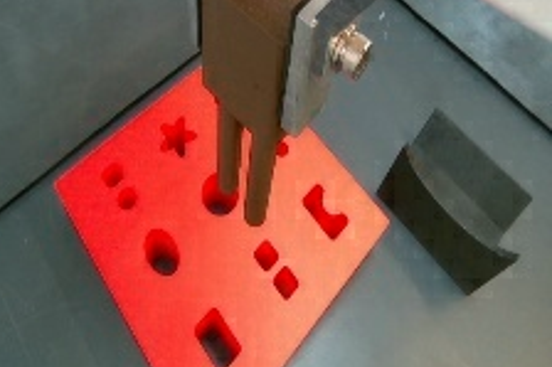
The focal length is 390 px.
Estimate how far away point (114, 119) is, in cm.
45.8
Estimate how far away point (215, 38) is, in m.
0.14
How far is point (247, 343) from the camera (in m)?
0.32
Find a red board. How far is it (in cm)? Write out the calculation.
Location: (215, 304)
Edge pixels: (128, 322), (333, 160)
Span in pixels = √((333 - 128)² + (322 - 160)²) = 261 px
True span ≈ 22.7 cm
Depth = focal length · true span / span in pixels = 390 · 22.7 / 261 = 33.9 cm
